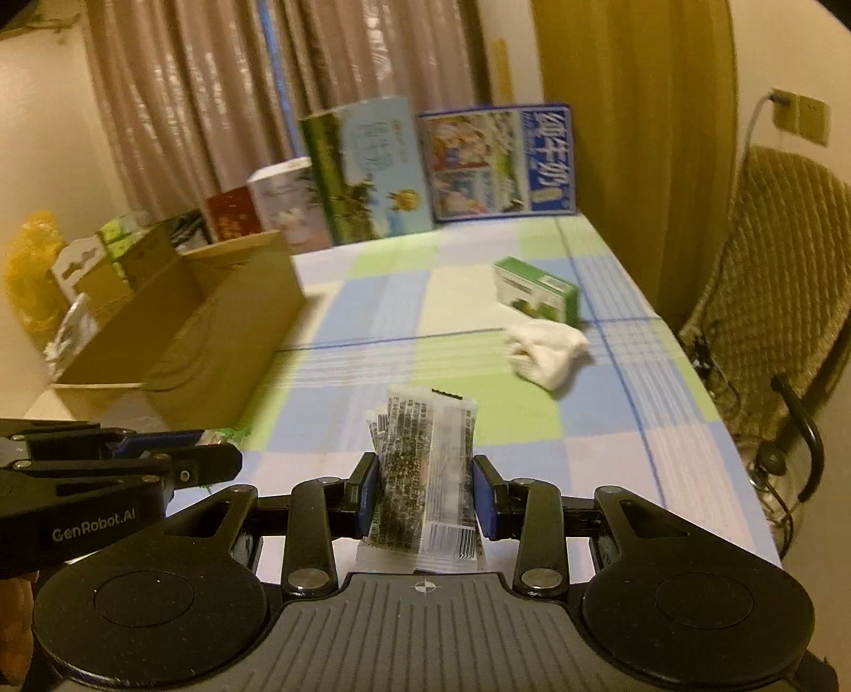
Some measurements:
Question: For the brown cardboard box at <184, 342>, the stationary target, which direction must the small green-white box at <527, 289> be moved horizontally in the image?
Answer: left

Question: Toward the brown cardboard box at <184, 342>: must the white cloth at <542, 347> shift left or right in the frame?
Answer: left

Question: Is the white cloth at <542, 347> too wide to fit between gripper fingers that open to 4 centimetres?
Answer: Yes.

